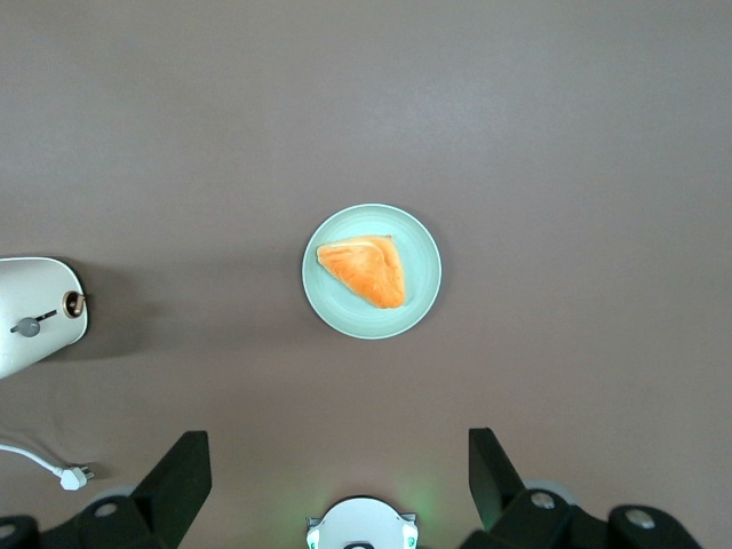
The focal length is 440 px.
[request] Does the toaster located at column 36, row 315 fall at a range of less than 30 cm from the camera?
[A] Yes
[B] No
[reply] B
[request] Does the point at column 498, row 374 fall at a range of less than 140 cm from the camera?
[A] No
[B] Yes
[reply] B
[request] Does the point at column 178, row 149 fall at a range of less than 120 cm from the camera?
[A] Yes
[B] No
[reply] A
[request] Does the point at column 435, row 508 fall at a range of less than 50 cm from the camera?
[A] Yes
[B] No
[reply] B
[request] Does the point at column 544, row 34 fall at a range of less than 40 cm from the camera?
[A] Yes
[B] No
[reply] B
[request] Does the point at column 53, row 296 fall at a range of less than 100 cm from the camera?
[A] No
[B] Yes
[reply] B
